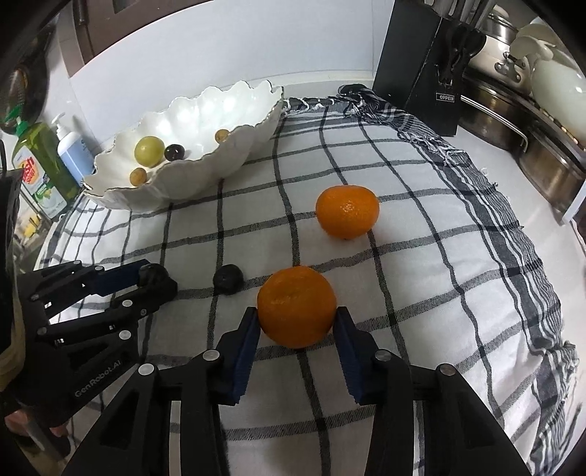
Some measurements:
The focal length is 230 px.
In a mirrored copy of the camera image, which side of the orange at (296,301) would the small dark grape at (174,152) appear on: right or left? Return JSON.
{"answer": "right"}
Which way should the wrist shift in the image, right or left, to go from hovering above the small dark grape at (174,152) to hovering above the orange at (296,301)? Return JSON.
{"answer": "right"}
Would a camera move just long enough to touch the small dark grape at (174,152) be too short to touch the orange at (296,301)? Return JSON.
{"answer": "no"}
